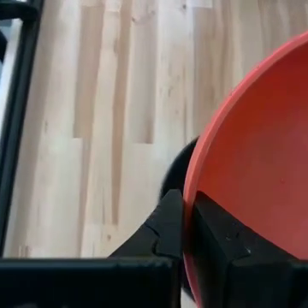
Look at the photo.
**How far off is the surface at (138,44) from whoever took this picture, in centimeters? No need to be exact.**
~44 centimeters.

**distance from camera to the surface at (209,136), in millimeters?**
~96 millimeters.

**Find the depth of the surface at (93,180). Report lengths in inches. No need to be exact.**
~15 inches.

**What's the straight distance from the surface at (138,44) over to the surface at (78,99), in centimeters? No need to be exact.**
~13 centimeters.

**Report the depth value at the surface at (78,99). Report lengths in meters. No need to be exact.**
~0.41 meters.

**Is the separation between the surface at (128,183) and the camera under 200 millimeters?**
No.

